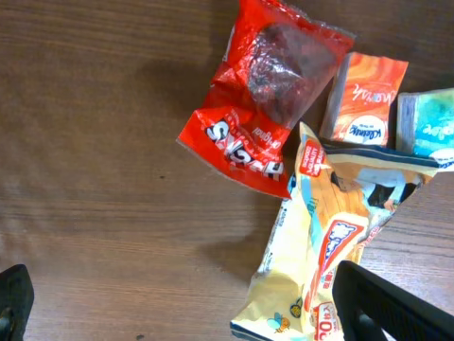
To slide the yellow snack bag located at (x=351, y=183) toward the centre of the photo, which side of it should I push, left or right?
right

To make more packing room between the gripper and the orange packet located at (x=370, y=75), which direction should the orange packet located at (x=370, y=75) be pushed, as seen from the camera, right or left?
right

